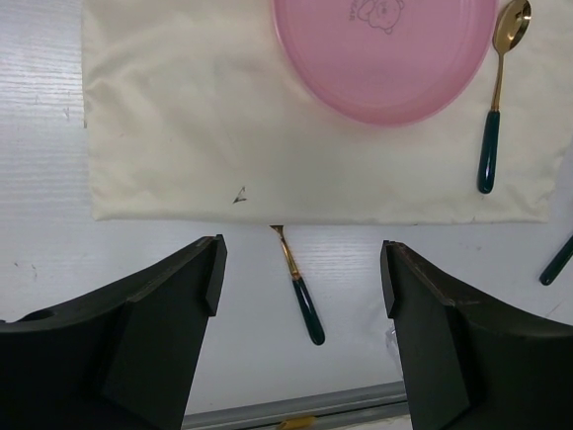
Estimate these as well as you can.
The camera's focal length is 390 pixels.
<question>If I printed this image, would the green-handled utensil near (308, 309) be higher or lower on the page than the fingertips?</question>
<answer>In the image, the green-handled utensil near (308, 309) appears lower than the fingertips.</answer>
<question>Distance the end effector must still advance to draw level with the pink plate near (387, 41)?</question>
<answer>The approach depth from the fingertips to the pink plate is about 24.0 cm.</answer>
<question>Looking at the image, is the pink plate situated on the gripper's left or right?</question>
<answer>Measured against the claw, the pink plate lies right.</answer>
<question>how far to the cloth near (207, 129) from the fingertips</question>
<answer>The separation between the fingertips and the cloth near (207, 129) measures 19.6 cm.</answer>
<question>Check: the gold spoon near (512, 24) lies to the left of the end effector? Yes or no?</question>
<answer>No.</answer>
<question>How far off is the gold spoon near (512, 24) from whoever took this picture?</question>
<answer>The gold spoon near (512, 24) appears at a camera distance of 35.7 cm.</answer>
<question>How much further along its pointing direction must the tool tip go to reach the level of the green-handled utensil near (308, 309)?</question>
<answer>The approach-axis offset between the TCP and the green-handled utensil near (308, 309) is 8.2 cm.</answer>
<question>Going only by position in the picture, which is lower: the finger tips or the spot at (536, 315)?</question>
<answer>The spot at (536, 315) is lower in the picture.</answer>
